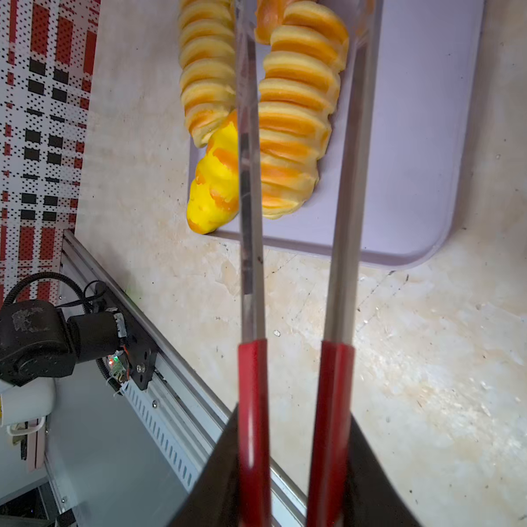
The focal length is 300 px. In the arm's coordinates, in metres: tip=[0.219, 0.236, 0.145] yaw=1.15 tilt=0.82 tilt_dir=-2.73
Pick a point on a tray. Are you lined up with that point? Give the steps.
Tray: at (430, 30)
Going straight down, the gripper lands at: (410, 346)
Offset right in the picture ≈ 0.019 m
Offset up in the picture ≈ 0.189 m
Picture right, in the arm's axes = (cos(yaw), sin(yaw)) = (cos(1.15), sin(1.15)) = (0.408, 0.913)
Picture up, in the arm's axes = (-sin(yaw), cos(yaw)) = (-0.913, 0.408)
Move = offset right × picture right + offset up × picture up = 0.019 × (0.408, 0.913) + 0.189 × (-0.913, 0.408) = (-0.165, 0.094) m
New position = tip + move = (0.219, 0.236) + (-0.165, 0.094) = (0.054, 0.330) m
Length of the move = √((-0.165)² + 0.094²) = 0.190 m
Lined up (within 0.02 m)? 0.190 ≥ 0.02, so no
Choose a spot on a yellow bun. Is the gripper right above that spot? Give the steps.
Yellow bun: at (298, 39)
Going straight down, the gripper lands at: (410, 346)
Offset right in the picture ≈ -0.054 m
Offset up in the picture ≈ 0.195 m
Picture right, in the arm's axes = (cos(yaw), sin(yaw)) = (cos(1.15), sin(1.15)) = (0.408, 0.913)
Picture up, in the arm's axes = (-sin(yaw), cos(yaw)) = (-0.913, 0.408)
Move = offset right × picture right + offset up × picture up = -0.054 × (0.408, 0.913) + 0.195 × (-0.913, 0.408) = (-0.200, 0.030) m
New position = tip + move = (0.219, 0.236) + (-0.200, 0.030) = (0.019, 0.266) m
Length of the move = √((-0.200)² + 0.030²) = 0.202 m
Lined up (within 0.02 m)? 0.202 ≥ 0.02, so no
